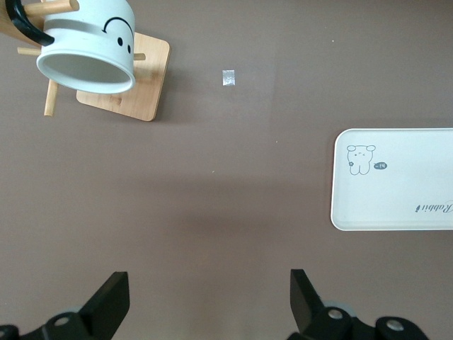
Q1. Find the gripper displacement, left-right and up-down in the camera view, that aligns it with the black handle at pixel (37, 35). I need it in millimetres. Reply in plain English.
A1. Translate 164 millimetres to the left and 180 millimetres up.

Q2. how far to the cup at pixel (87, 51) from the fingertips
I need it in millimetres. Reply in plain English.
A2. It measures 237 millimetres.

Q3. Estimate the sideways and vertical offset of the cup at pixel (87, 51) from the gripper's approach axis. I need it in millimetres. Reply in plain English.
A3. In the gripper's frame, pointing the fingers straight at the cup at pixel (87, 51) calls for a shift of 125 millimetres to the left and 169 millimetres up.

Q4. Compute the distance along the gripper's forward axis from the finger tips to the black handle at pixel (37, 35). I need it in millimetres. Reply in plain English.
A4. Around 99 millimetres forward.

